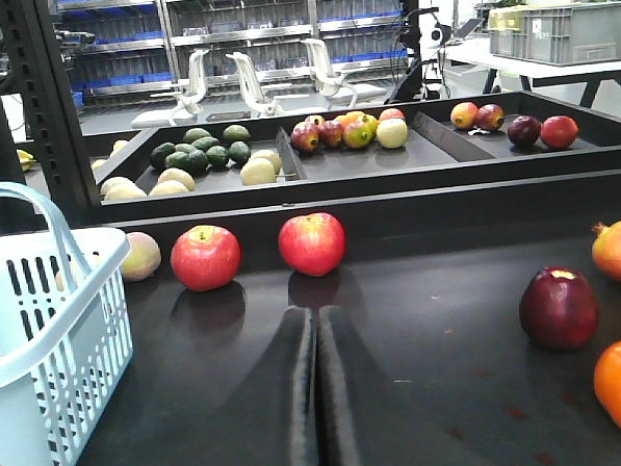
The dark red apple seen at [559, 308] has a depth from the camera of 52 centimeters.
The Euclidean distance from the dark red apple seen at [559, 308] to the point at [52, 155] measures 75 centimeters.
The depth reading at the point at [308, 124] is 144 centimeters.
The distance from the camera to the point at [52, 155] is 82 centimeters.
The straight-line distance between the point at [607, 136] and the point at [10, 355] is 124 centimeters.
